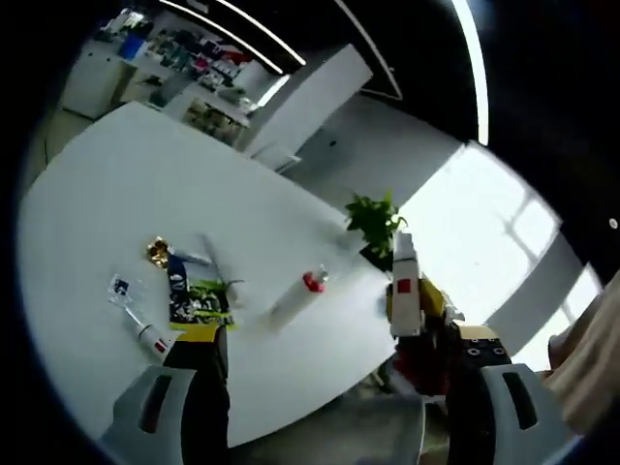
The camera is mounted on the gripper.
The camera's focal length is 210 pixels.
- Tell me how far into the scene pixel x=378, y=209 sits, measured from the camera.
- Depth: 1.10 m.
- Tell me how far into the scene pixel x=363, y=67 sits, measured from the camera.
- Depth: 2.13 m.
- Tell me how far into the scene pixel x=241, y=225 sits, measured from the camera.
- Depth: 0.54 m.
- Tell me how far into the scene pixel x=290, y=158 sits, measured from the camera.
- Depth: 1.36 m.
- Tell me how far into the scene pixel x=399, y=140 sits, measured from the camera.
- Depth: 2.60 m.
- Tell me how far into the scene pixel x=379, y=342 sits, measured from the camera.
- Depth: 0.60 m.
- Between pixel x=339, y=110 and pixel x=290, y=158, what's the distance?
- Close to 2.68 m.
